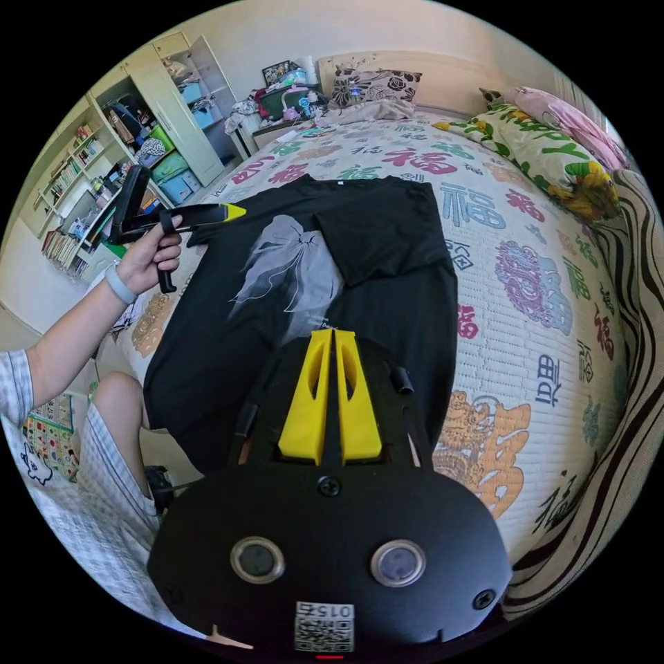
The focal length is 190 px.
- In this picture, how far from the camera is the shirt near (386, 304) (millimeters)? Number only.
= 216
- Judging from the image, how far is the spot at (180, 370) from the spot at (358, 250) (millimeters)? Number only.
= 332
- What's the straight distance from the shirt near (386, 304) over to the spot at (180, 315) (millimeters)? Number only.
= 361
